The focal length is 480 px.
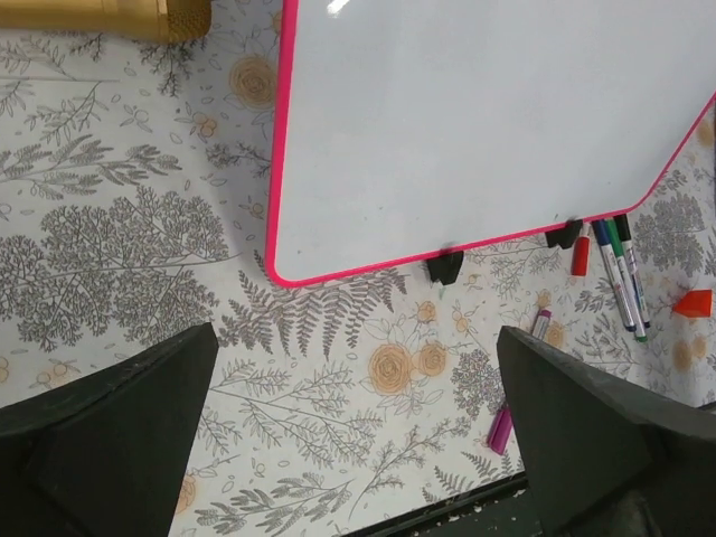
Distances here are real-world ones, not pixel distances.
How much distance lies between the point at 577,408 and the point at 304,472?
284 mm

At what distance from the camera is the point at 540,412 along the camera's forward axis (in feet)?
0.37

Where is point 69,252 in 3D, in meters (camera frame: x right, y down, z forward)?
(-0.172, -0.010, 0.286)

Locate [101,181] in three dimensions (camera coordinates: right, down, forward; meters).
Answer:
(-0.159, -0.054, 0.297)

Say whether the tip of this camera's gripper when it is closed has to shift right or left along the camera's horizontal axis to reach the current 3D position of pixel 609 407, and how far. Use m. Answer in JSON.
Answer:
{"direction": "right", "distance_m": 0.045}

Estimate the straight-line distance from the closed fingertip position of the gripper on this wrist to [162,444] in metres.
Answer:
0.06

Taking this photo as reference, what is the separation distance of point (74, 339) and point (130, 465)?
22.4 centimetres

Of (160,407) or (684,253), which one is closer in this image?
(160,407)

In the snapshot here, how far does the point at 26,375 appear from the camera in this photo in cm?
27.0

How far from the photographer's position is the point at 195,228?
0.32m

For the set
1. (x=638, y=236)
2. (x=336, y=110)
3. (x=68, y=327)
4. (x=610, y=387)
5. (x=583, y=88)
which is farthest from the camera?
(x=638, y=236)

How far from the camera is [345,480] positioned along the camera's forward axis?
352 mm

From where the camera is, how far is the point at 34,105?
0.934 ft

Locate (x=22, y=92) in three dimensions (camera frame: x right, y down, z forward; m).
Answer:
(-0.197, -0.104, 0.283)

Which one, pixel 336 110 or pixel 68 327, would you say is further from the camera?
pixel 68 327

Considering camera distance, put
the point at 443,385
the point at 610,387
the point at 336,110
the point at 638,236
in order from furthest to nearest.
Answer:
the point at 638,236
the point at 443,385
the point at 336,110
the point at 610,387

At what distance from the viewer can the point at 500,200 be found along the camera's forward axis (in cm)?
37.8

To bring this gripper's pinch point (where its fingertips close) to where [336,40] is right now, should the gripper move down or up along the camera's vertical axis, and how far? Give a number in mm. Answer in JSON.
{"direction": "up", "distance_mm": 128}

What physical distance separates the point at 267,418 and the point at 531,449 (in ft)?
0.80

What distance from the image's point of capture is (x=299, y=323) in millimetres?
348

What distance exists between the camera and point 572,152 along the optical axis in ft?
1.25

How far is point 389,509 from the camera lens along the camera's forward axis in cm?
36.7

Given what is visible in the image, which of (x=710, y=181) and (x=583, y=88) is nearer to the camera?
(x=583, y=88)

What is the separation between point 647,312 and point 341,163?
0.44 metres

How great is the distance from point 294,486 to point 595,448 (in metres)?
0.29

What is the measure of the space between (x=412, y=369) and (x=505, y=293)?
4.80 inches

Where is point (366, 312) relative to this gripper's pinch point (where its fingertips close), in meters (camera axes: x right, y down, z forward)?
(0.008, 0.014, 0.225)
